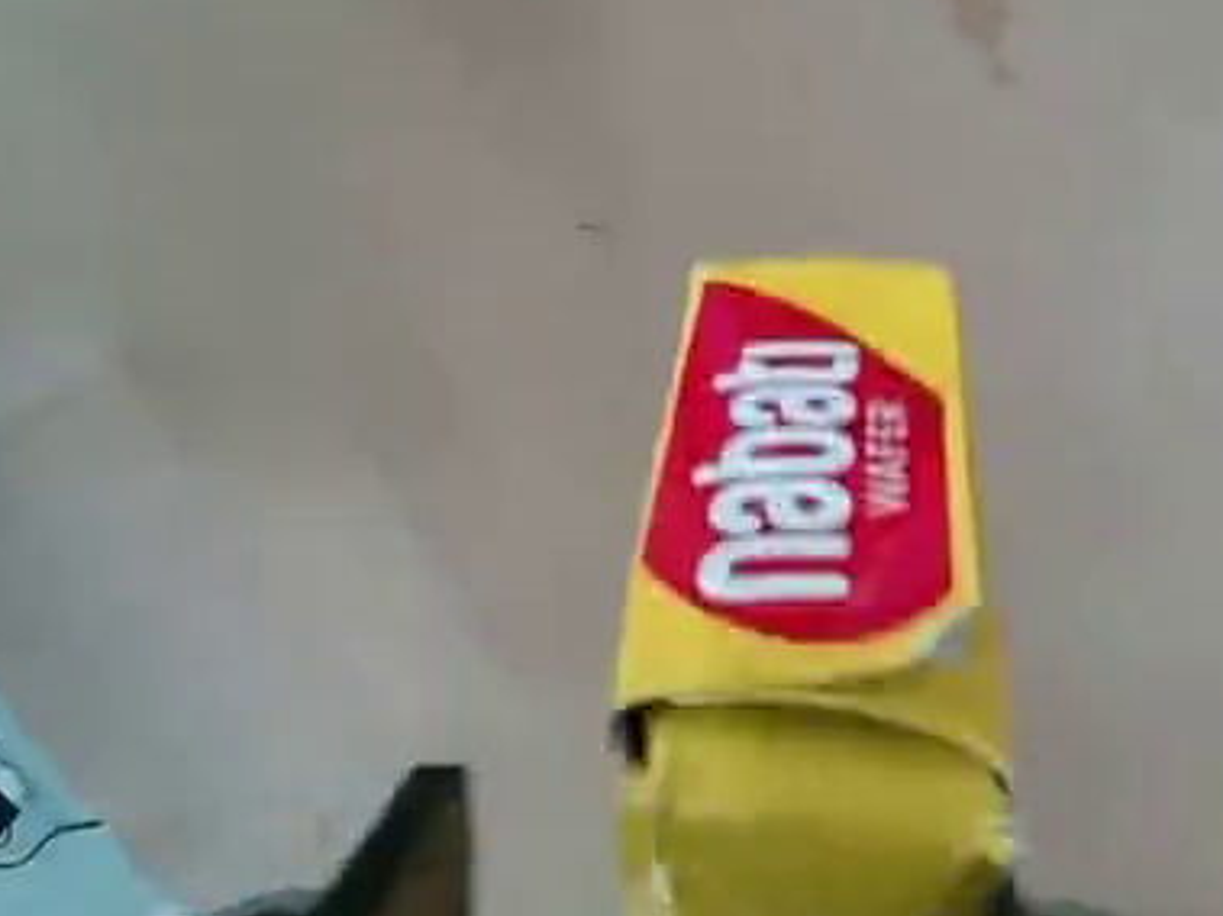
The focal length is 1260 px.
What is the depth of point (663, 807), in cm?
10.5
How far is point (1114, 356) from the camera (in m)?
0.594
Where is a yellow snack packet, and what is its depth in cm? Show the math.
Location: (814, 827)
Edge pixels: (620, 720), (1004, 710)
Size in pixels = sqrt((1004 - 620)^2 + (720 - 710)^2) = 384 px
Actual size ≈ 3.3 cm
Depth = focal length * actual size / size in pixels = 1260 * 3.3 / 384 = 10.8 cm
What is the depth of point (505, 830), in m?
0.795
